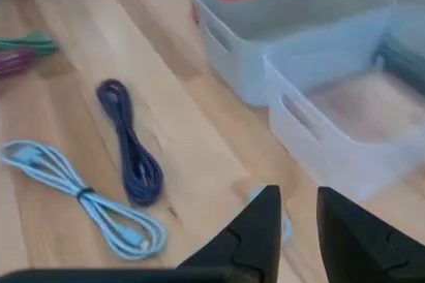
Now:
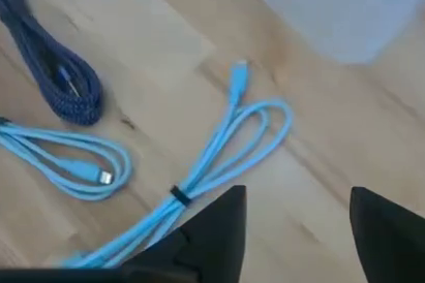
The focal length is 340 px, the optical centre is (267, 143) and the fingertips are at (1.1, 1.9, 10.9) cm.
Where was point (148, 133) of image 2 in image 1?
[183, 221]
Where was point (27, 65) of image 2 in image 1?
[121, 160]
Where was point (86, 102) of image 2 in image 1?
[149, 189]
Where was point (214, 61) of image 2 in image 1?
[245, 183]
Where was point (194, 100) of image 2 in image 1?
[223, 206]
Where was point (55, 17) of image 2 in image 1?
[147, 135]
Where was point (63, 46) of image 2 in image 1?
[147, 152]
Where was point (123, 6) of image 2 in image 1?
[193, 137]
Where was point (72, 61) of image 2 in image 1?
[149, 161]
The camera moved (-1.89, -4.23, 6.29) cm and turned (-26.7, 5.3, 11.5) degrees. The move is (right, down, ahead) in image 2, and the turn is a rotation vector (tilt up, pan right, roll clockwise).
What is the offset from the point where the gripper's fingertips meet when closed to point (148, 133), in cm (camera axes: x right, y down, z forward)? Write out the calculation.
In image 1: (183, 221)
Lens distortion: small
With the camera's turn undone = (183, 221) rotated by (26.7, -5.3, -11.5) degrees = (151, 80)
Shift in y = 80 - 133 = -53 px
Pixels from centre = 80 - 143 = -63 px
Depth = (focal length * move down - pixels from centre * move ahead) / shift = (340 * (-4.23) - (-63) * 6.29) / (-53) = (-1438.2 - (-396.27)) / (-53) = -1041.93 / (-53) = 19.7 cm
Right of the camera = (x - centre x) * depth / focal length = (148 - 267) * 19.7 / 340 = -6.9 cm
Down from the camera = (y - centre y) * depth / focal length = (133 - 143) * 19.7 / 340 = -0.6 cm
From the fingertips = (right, down, depth) - fingertips = (-6.9, -0.6, 19.7) - (1.1, 1.9, 10.9) = (-8.0, -2.5, 8.8) cm
Is that point where the fingertips would close? no
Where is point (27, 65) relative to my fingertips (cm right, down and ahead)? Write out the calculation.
In image 1: (121, 160)
Lens distortion: small
With the camera's turn undone = (121, 160) rotated by (26.7, -5.3, -11.5) degrees = (60, 28)
Shift in y = 28 - 65 = -37 px
Pixels from centre = 28 - 143 = -115 px
Depth = (focal length * move down - pixels from centre * move ahead) / shift = (340 * (-4.23) - (-115) * 6.29) / (-37) = (-1438.2 - (-723.35)) / (-37) = -714.85 / (-37) = 19.3 cm
Right of the camera = (x - centre x) * depth / focal length = (27 - 267) * 19.3 / 340 = -13.6 cm
Down from the camera = (y - centre y) * depth / focal length = (65 - 143) * 19.3 / 340 = -4.4 cm
From the fingertips = (right, down, depth) - fingertips = (-13.6, -4.4, 19.3) - (1.1, 1.9, 10.9) = (-14.7, -6.3, 8.4) cm
Is that point where the fingertips would close? no
